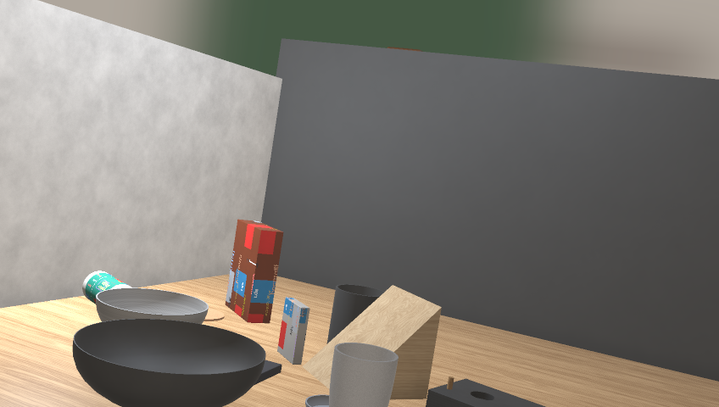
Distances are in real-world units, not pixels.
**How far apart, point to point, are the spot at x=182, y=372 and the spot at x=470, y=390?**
40 centimetres

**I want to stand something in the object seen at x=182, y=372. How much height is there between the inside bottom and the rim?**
7 centimetres

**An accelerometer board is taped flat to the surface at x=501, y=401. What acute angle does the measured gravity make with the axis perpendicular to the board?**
0°

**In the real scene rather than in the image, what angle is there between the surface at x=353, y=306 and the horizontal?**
90°

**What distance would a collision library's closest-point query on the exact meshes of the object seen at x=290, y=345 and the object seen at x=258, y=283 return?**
17 centimetres

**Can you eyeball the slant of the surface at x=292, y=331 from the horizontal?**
90°

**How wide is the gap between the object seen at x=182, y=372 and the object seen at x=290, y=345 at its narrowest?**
16 centimetres

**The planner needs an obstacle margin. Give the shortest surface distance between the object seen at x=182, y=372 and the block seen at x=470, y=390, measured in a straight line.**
24 centimetres

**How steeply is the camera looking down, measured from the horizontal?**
4°

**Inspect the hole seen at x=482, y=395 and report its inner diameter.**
3 centimetres

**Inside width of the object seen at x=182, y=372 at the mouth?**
23 centimetres

